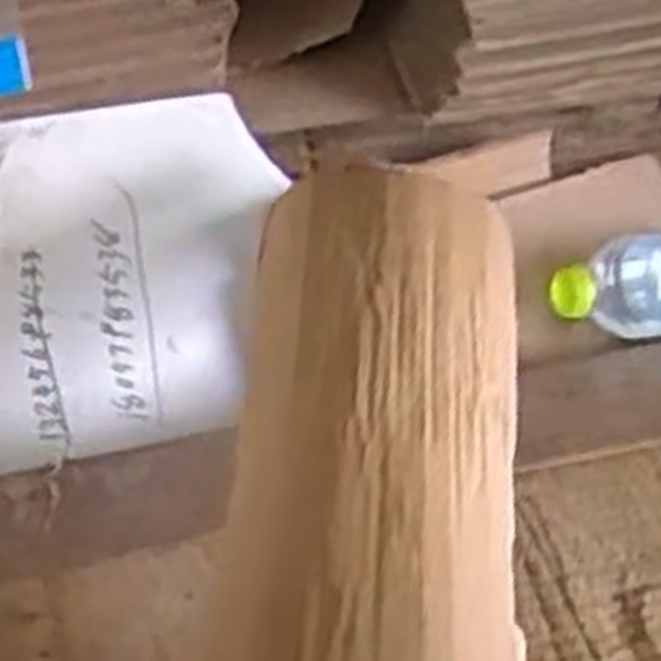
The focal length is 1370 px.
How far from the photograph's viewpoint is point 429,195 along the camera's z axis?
0.786 meters

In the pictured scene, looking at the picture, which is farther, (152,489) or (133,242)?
(133,242)

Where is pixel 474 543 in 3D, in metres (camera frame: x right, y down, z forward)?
(0.067, 0.099, 0.638)

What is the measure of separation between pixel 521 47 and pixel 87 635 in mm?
430

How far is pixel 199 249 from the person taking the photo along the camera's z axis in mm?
887

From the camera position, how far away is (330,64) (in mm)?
894

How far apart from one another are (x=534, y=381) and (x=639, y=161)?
0.162m

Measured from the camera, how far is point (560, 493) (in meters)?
0.783

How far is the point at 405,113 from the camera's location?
0.874 meters

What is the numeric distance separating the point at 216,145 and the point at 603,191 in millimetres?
252

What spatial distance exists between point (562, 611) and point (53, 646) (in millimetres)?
269

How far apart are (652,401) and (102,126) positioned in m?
0.377

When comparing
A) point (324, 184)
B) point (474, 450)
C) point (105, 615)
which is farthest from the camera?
point (324, 184)

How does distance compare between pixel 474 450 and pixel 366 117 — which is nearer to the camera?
pixel 474 450

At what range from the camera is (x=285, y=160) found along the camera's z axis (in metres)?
0.899

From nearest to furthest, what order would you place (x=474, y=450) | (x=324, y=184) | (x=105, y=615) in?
(x=474, y=450) → (x=105, y=615) → (x=324, y=184)

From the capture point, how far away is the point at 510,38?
2.778 ft

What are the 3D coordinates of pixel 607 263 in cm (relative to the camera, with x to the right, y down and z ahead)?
(17.3, -4.1, 88.4)

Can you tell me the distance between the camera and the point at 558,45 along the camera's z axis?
85.0 centimetres

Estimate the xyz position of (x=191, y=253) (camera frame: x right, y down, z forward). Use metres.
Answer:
(-0.089, -0.049, 0.887)

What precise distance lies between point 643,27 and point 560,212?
12.6 cm

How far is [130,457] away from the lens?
808 mm

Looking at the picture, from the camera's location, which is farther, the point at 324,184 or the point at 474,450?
the point at 324,184
